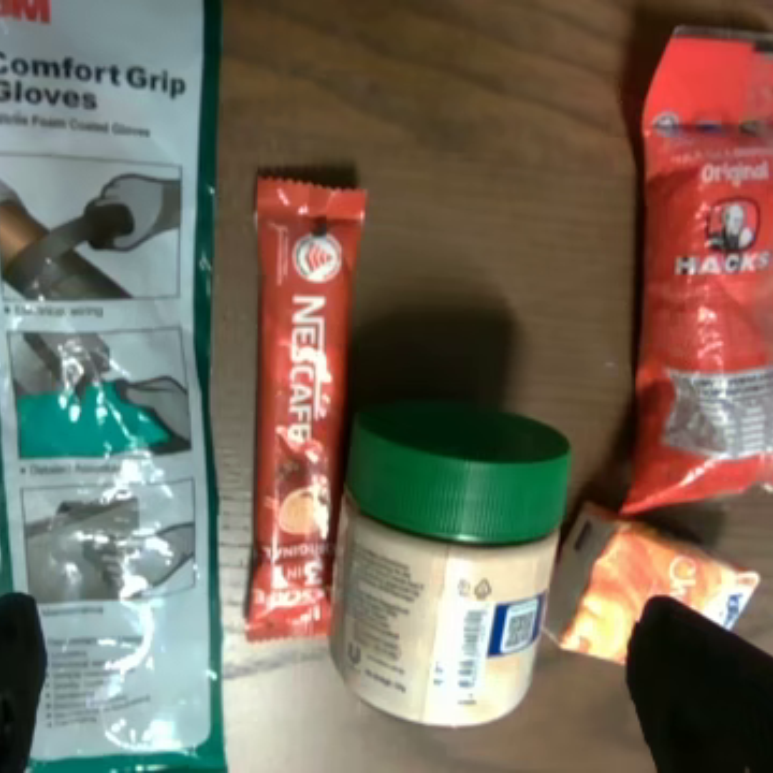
With the camera looking straight north, which compass direction, west or east, leads from the green-lidded jar toward the red packet @ (310, 215)?
west

Which way, rightward or leftward in the camera's view, must the green-lidded jar be slid to knock into the red packet @ (310, 215)?
leftward

